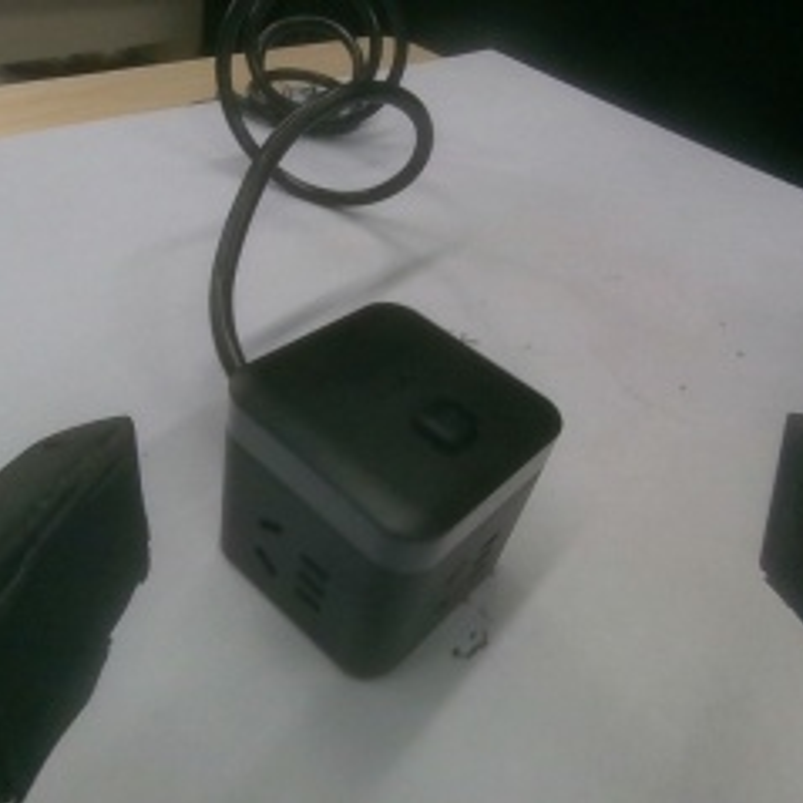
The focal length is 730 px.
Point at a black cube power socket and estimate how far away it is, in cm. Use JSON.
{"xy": [391, 441], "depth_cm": 15.1}
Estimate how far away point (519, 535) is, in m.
0.215
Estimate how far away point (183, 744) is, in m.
0.155
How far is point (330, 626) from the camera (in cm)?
16.6
